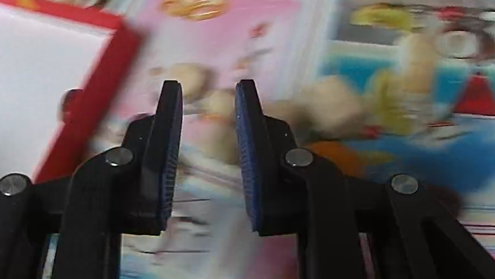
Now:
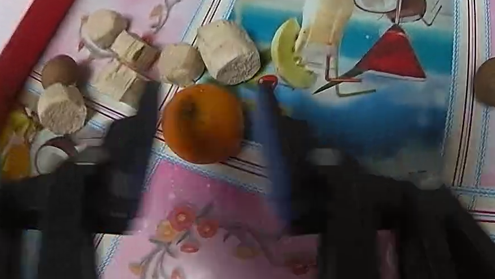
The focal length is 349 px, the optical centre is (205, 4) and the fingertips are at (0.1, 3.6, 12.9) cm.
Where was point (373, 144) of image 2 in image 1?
[468, 178]
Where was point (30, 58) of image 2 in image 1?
[97, 113]
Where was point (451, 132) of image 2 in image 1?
out of view
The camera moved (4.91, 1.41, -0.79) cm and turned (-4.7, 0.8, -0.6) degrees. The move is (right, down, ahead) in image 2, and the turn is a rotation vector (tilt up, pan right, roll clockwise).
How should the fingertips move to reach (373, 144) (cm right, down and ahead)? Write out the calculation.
Match in image 1: (468, 178)
Lens distortion: too large to triangulate
Depth ≈ 12.8 cm
Right of the camera ≈ 7.2 cm
Down from the camera ≈ 5.9 cm
From the fingertips = (right, down, depth) − fingertips = (7.2, 5.9, 12.8) − (0.1, 3.6, 12.9) = (7.1, 2.3, -0.1) cm
Is that point where the fingertips would close? no
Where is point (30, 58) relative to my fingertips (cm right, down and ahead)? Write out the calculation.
Match in image 1: (97, 113)
Lens distortion: too large to triangulate
Depth ≈ 21.9 cm
Right of the camera ≈ -12.2 cm
Down from the camera ≈ 3.7 cm
From the fingertips = (right, down, depth) − fingertips = (-12.2, 3.7, 21.9) − (0.1, 3.6, 12.9) = (-12.3, 0.1, 9.0) cm
Is that point where the fingertips would close? no
